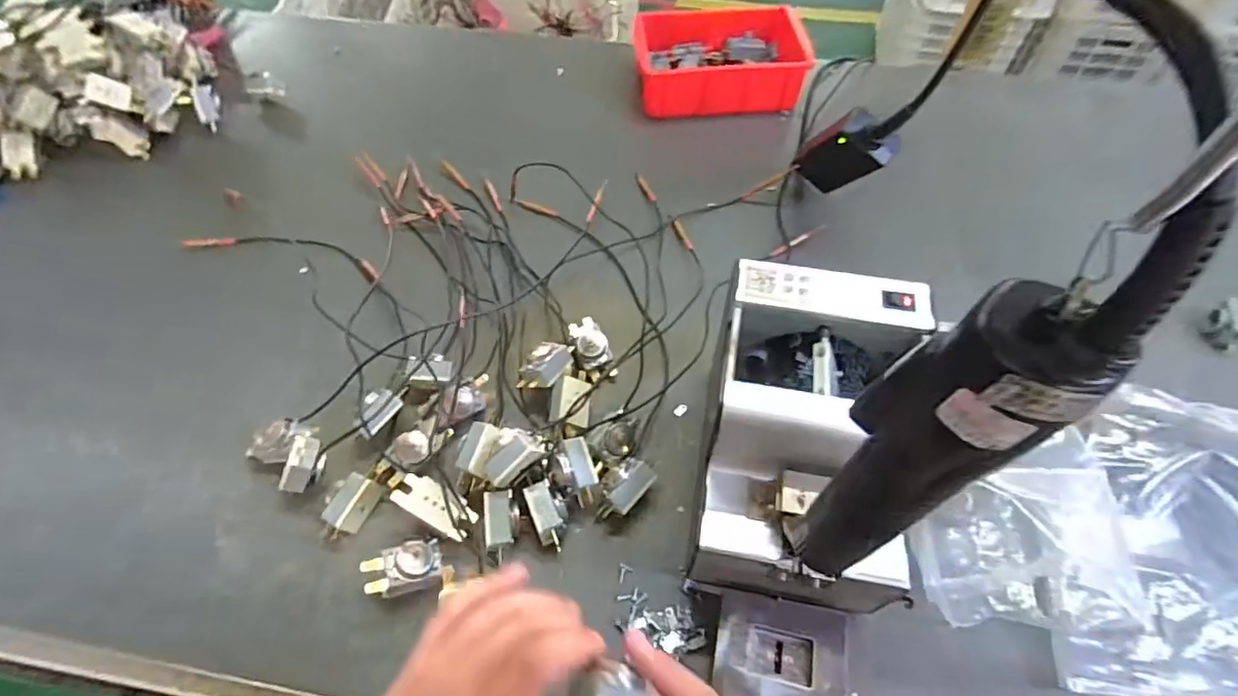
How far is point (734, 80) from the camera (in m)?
0.689
